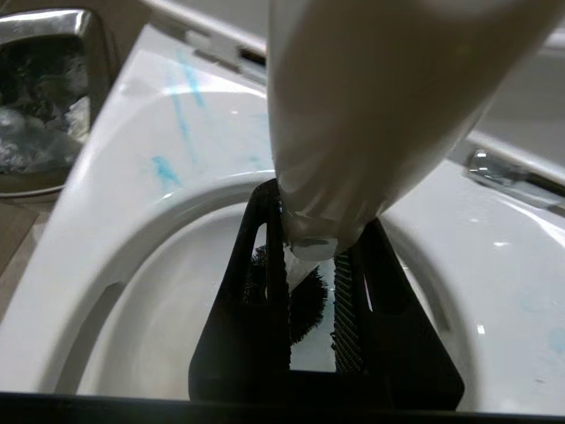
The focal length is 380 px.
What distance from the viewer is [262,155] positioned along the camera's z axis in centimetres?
27.0

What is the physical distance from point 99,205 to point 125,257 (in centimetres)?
4.2

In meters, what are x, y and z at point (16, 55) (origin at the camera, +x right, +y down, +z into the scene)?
(-0.325, -0.191, 0.450)

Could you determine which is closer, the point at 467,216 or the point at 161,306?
the point at 467,216

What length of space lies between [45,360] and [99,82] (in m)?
0.30

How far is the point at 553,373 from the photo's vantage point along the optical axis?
0.804ft

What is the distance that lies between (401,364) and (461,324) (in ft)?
0.71

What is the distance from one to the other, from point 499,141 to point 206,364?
8.56 inches

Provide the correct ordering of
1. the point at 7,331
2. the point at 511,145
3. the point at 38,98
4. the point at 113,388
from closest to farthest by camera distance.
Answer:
the point at 511,145 < the point at 7,331 < the point at 113,388 < the point at 38,98

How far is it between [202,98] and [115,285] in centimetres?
16.0

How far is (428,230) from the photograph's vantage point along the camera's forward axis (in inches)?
10.17

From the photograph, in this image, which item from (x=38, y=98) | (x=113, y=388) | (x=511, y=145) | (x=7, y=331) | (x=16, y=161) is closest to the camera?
(x=511, y=145)

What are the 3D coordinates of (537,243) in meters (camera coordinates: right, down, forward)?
(0.168, 0.021, 0.256)

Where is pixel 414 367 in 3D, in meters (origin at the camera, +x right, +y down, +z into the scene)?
(0.024, 0.029, 0.071)

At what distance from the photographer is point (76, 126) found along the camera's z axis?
19.78 inches

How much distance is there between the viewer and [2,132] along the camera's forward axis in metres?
0.43

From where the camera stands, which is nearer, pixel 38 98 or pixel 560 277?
pixel 560 277

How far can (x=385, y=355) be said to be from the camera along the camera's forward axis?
74 mm

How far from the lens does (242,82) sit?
277mm

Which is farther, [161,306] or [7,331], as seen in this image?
[161,306]

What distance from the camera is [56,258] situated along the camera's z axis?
0.26 metres

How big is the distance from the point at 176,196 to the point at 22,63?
1.205 feet

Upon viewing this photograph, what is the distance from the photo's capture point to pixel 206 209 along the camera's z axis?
29.9 centimetres
